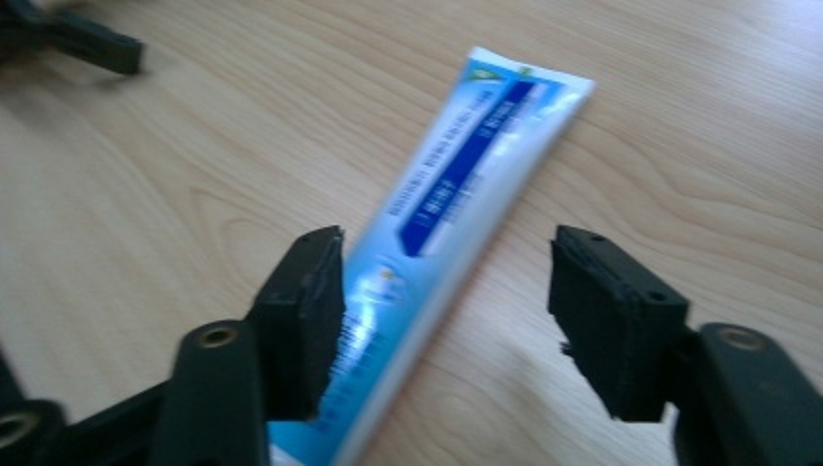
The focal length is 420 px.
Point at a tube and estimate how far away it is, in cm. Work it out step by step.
Pixel: (466, 195)
Endpoints: (369, 223), (459, 280)
Apparent size = sqrt((459 - 369)^2 + (280 - 223)^2) = 107 px
Actual size: about 3.7 cm
Distance = focal length * actual size / apparent size = 420 * 3.7 / 107 = 14.5 cm
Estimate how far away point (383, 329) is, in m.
0.126
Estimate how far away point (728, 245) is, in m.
0.154
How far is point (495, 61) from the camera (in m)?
0.204
